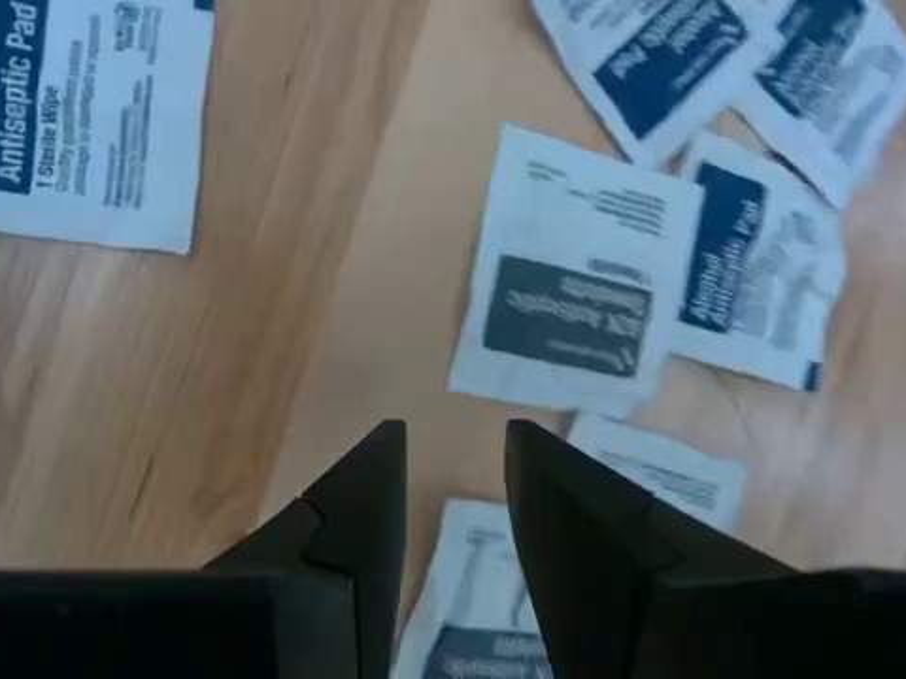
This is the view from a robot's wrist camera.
**Question:** How far left or right, up or down, and forward or back must the fingertips move to reach the thin packet at x=767, y=263 (centimeters)? No need to be exact. Just the number. Positive means right and down and forward.
**Answer:** (8, -2, 5)

